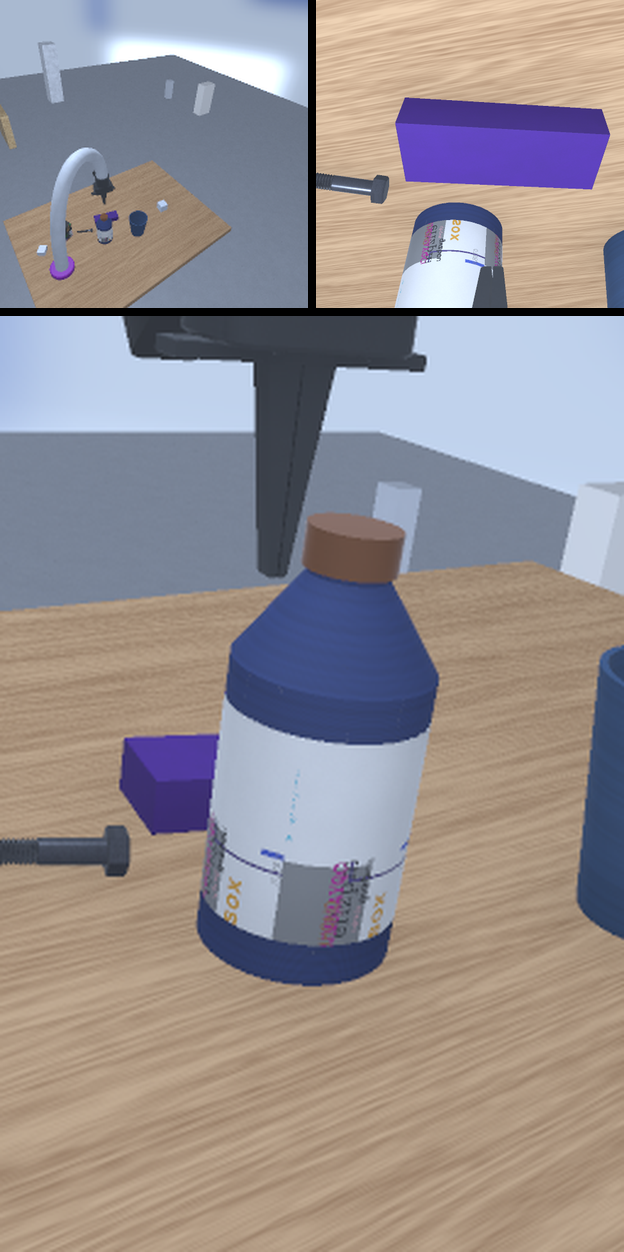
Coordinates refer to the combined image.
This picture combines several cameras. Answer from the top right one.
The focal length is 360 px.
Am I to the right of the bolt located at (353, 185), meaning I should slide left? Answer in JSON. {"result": true}
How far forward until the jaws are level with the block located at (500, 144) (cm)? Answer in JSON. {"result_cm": 7.0}
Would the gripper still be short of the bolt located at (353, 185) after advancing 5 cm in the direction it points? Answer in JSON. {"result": true}
